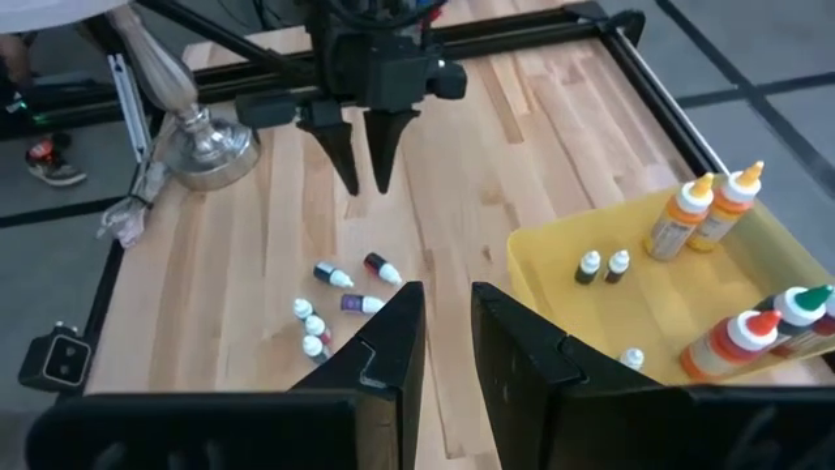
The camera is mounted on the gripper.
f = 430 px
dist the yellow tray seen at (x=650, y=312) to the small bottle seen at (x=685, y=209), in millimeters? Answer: about 110 millimeters
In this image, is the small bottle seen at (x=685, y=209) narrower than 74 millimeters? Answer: yes
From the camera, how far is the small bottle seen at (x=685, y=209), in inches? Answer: about 15.5 inches
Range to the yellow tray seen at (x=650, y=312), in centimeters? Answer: about 42.9 centimeters
